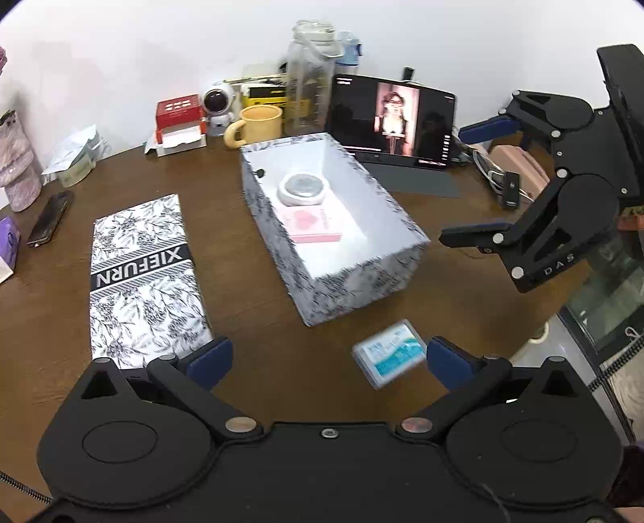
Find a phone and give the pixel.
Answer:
[50,219]

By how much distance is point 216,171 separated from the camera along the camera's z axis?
544 mm

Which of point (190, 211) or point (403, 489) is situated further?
point (190, 211)

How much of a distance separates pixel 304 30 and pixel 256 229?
1.360 ft

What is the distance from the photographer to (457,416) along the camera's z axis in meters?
0.06

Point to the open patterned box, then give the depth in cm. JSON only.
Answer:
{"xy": [362, 277], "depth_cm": 32.5}

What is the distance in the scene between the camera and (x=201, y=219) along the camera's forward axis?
45.6 cm

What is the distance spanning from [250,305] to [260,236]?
0.398 ft

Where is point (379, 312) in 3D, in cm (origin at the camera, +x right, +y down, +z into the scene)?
(6.6, 6.3, 39.0)

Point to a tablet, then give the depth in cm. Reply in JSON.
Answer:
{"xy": [392, 121], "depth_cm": 57.5}

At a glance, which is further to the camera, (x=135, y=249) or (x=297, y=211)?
(x=297, y=211)

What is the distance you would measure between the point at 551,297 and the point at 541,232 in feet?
1.40

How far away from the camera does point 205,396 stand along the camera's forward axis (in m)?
0.07

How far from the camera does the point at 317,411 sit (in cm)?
29.9

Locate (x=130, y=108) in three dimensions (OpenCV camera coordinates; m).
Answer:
(-0.475, -0.373, 0.525)

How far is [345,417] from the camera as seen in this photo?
29.8cm

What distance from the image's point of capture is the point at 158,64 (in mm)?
484

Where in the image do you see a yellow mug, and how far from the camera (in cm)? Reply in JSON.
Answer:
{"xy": [257, 122], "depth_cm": 55.4}

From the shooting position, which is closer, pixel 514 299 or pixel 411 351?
pixel 411 351

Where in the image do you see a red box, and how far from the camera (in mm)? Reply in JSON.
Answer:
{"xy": [179, 111], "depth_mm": 525}

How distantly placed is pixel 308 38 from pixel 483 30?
75.6 centimetres

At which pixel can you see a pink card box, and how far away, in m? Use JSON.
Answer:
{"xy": [311, 225], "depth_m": 0.446}

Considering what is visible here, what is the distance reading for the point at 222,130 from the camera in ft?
2.10
